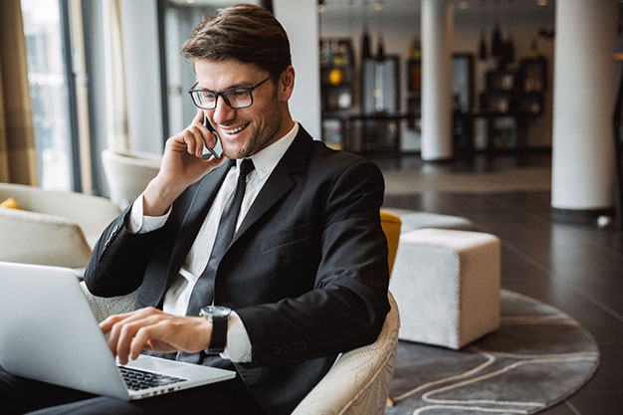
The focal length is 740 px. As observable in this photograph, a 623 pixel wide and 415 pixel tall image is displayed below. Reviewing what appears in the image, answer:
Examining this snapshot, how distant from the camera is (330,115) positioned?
1845cm

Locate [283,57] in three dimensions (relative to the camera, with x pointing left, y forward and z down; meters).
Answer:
(0.07, 1.73, -0.35)

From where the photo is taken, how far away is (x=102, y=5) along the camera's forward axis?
813cm

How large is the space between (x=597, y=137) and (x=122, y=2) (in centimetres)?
542

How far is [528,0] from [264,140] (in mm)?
15085

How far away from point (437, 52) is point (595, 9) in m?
7.17

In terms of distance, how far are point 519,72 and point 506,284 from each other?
15143 millimetres

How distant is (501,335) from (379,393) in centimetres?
262

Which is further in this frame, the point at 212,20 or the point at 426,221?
the point at 426,221

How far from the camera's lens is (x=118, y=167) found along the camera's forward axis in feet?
16.9

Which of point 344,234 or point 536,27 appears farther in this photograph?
point 536,27

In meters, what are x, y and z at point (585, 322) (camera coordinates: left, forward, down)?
(-1.52, 4.12, 0.64)

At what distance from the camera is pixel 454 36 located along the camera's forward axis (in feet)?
62.8

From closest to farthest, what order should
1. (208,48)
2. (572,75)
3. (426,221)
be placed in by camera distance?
(208,48), (426,221), (572,75)

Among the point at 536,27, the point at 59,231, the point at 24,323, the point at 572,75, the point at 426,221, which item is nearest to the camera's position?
the point at 24,323

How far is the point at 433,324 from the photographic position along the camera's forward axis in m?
3.74

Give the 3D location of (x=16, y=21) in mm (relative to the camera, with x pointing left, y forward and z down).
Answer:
(2005, 5043, -1264)

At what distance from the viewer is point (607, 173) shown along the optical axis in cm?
768

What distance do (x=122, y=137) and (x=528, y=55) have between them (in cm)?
1367

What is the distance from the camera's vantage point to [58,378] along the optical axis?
4.71 feet

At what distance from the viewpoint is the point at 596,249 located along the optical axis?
621 centimetres

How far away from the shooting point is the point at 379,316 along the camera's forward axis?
1495mm

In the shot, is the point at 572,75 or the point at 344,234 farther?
the point at 572,75
